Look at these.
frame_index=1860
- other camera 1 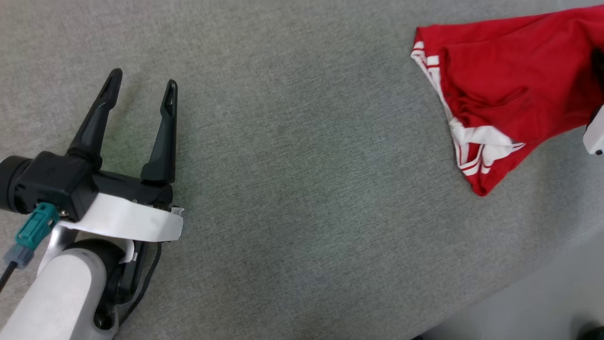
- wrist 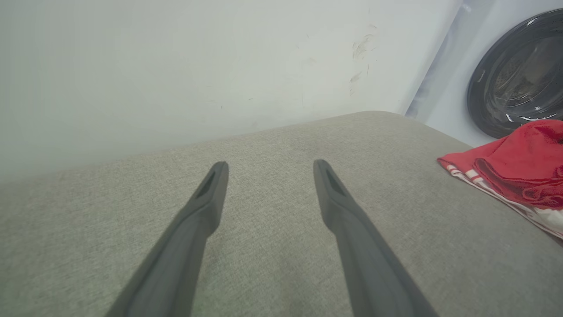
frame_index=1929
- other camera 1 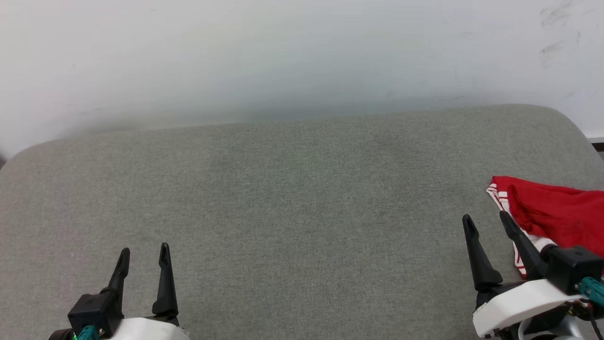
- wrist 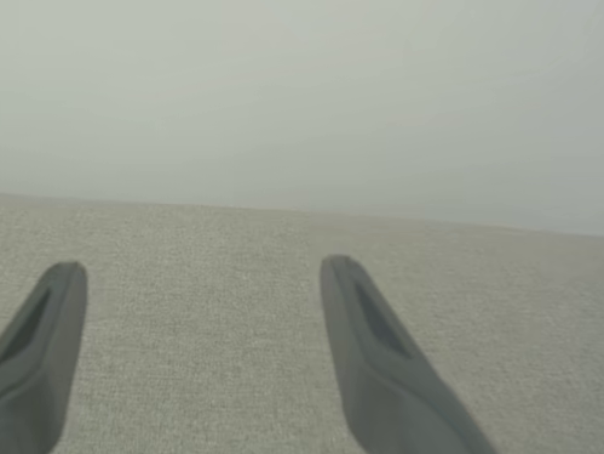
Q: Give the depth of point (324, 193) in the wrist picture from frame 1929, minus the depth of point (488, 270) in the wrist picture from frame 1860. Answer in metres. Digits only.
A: 0.529
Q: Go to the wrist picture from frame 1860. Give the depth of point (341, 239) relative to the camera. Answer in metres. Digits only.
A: 0.073
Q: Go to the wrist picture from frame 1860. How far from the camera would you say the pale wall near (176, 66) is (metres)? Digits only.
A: 0.373
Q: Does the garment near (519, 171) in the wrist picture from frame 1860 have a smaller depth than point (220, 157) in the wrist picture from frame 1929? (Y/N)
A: Y
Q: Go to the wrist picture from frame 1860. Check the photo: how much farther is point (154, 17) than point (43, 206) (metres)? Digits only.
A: 0.152
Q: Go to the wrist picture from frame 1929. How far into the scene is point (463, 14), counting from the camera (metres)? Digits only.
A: 0.616
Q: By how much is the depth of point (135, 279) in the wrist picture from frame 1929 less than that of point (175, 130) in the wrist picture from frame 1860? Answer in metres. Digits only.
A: 0.068
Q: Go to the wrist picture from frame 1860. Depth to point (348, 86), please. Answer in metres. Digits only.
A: 0.673
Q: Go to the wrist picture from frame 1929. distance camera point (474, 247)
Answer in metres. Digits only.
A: 0.470
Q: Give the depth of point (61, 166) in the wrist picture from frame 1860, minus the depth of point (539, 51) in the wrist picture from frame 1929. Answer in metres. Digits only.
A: -0.302
